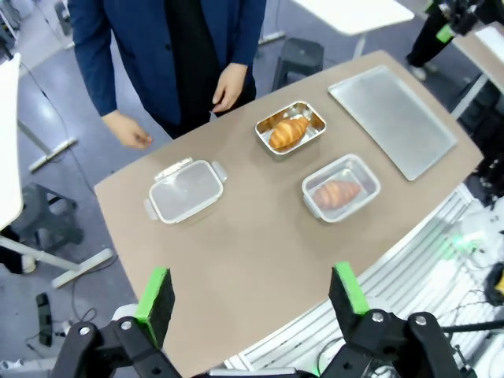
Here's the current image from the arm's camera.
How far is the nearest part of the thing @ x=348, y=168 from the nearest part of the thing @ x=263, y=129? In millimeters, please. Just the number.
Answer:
83
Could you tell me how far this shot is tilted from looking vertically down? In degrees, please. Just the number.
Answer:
24
